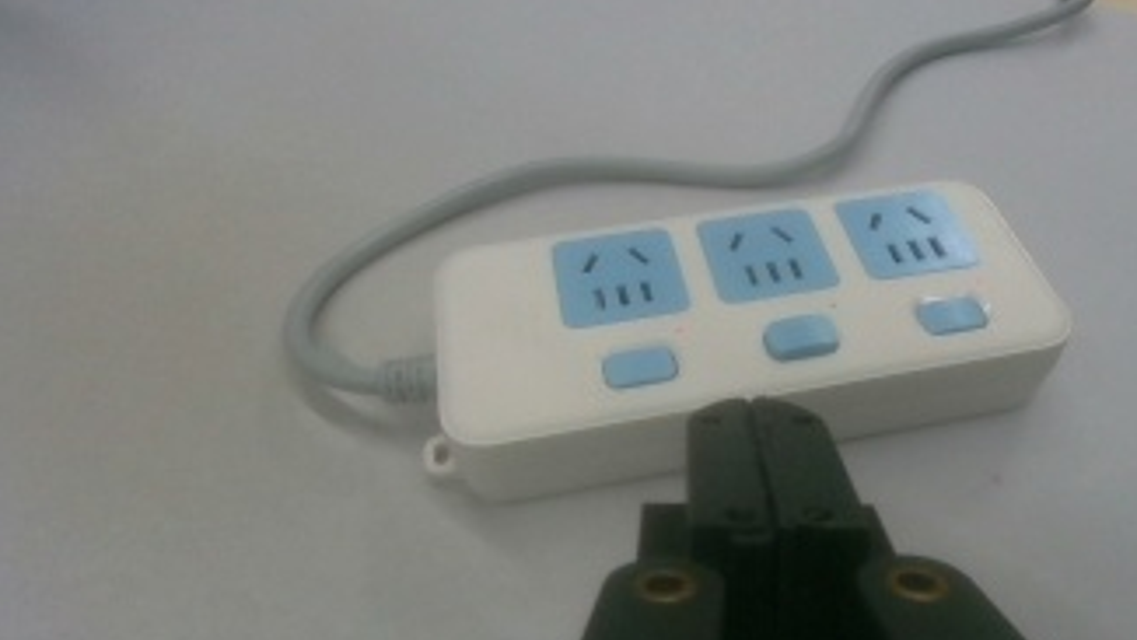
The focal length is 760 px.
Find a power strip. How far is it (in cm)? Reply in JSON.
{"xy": [865, 306], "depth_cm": 20.2}
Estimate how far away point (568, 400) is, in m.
0.185
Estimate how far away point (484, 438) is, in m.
0.178
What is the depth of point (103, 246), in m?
0.258
